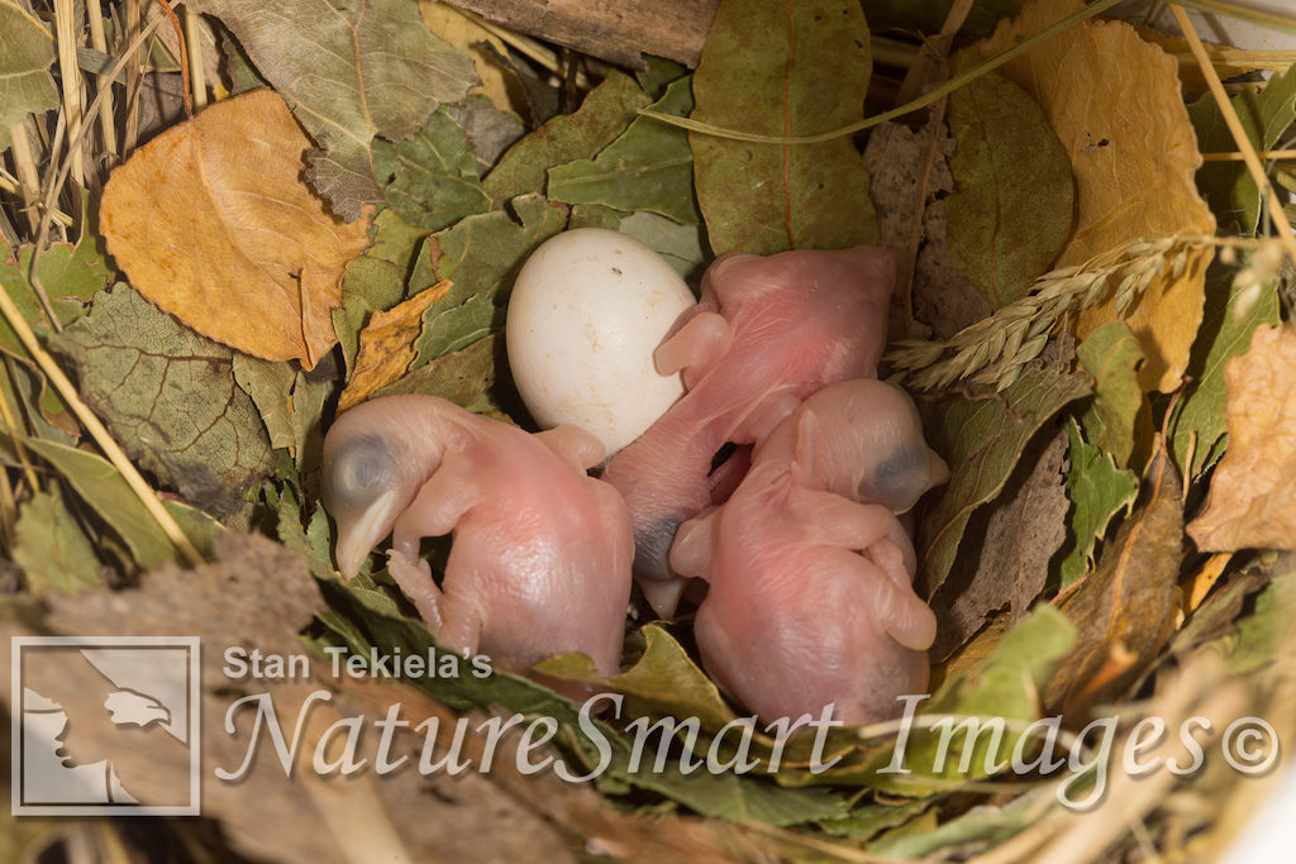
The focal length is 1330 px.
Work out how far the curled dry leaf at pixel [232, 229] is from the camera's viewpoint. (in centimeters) 13.1 cm
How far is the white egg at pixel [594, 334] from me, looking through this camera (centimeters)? 13.2 cm
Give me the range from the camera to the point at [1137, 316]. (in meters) 0.121 m
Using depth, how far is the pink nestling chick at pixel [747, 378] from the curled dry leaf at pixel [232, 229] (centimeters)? 5.3 cm
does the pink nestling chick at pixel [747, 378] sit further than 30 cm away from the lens No
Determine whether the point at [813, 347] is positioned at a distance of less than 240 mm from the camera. Yes
